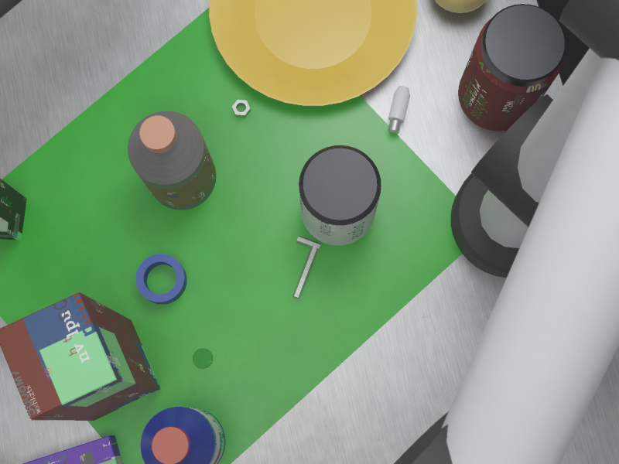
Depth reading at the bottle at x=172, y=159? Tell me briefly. That's 0.852 m.
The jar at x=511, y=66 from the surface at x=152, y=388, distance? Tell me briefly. The distance is about 0.438 m.
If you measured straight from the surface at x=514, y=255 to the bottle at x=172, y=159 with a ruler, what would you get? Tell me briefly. Looks like 0.336 m.
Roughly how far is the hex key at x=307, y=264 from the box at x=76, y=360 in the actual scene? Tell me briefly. About 0.287 m.
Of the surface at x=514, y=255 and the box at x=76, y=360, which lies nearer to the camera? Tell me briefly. It looks like the box at x=76, y=360 is nearer.
